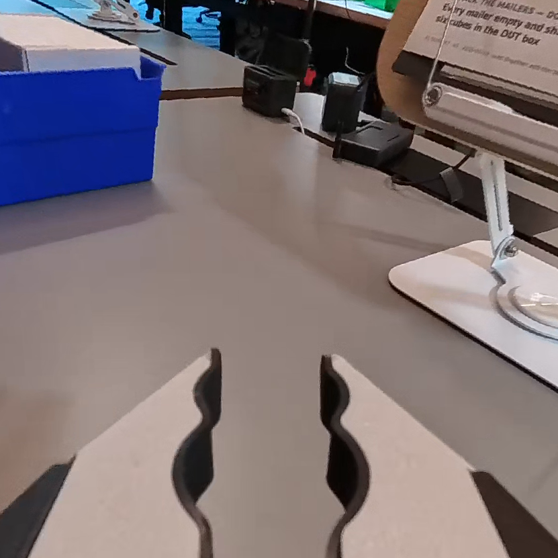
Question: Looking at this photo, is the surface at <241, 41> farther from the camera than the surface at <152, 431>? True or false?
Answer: True.

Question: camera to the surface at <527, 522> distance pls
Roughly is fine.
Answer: 8cm.

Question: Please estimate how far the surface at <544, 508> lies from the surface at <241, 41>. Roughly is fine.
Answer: 357cm.

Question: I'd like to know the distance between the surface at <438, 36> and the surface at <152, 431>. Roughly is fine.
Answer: 36cm.

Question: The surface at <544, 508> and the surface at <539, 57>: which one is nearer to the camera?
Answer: The surface at <544, 508>.

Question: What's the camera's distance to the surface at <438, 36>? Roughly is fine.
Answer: 39cm.

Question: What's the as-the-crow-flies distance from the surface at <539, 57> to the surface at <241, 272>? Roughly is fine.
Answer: 23cm.

